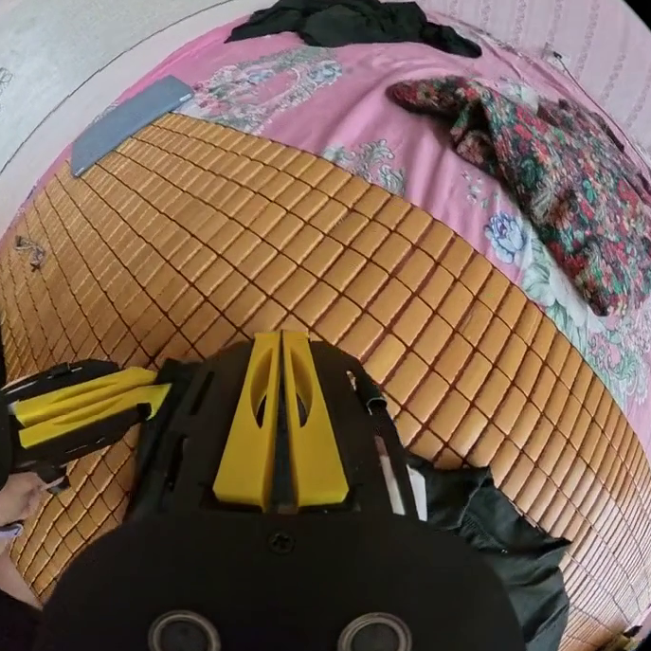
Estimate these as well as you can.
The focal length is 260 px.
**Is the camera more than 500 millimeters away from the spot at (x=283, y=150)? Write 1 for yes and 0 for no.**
0

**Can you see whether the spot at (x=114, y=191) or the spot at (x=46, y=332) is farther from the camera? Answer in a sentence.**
That would be the spot at (x=114, y=191).

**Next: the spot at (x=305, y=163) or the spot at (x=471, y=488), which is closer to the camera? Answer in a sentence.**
The spot at (x=471, y=488) is nearer the lens.

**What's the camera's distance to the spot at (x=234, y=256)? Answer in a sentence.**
Its depth is about 241 millimeters.

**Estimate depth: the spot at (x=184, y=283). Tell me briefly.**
Depth: 235 millimeters.

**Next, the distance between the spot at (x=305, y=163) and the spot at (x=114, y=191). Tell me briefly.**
Looks like 290 millimeters.

